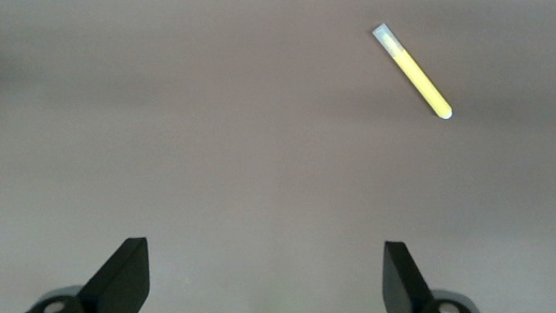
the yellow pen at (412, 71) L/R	Right.
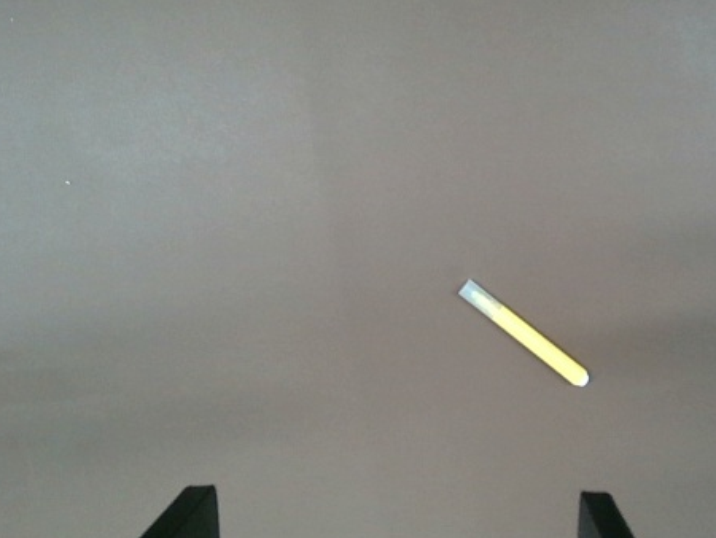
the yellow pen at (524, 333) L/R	Right.
